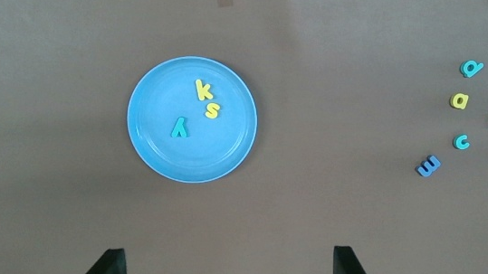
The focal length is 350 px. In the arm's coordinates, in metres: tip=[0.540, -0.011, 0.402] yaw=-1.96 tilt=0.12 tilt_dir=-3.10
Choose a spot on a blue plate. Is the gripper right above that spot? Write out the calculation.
Blue plate: pixel (193, 140)
Spot straight below the gripper: (234, 111)
Gap right in the picture ≈ -0.067 m
Gap up in the picture ≈ -0.045 m
Picture right, in the arm's axes = (cos(yaw), sin(yaw)) = (cos(-1.96), sin(-1.96)) = (-0.379, -0.925)
Picture up, in the arm's axes = (-sin(yaw), cos(yaw)) = (0.925, -0.379)
Move = gap right × picture right + gap up × picture up = -0.067 × (-0.379, -0.925) + (-0.045) × (0.925, -0.379) = (-0.016, 0.079) m
New position = tip + move = (0.540, -0.011) + (-0.016, 0.079) = (0.524, 0.068) m
Distance to move = √((-0.016)² + 0.079²) = 0.081 m
Lined up (within 0.02 m)? 0.081 ≥ 0.02, so no
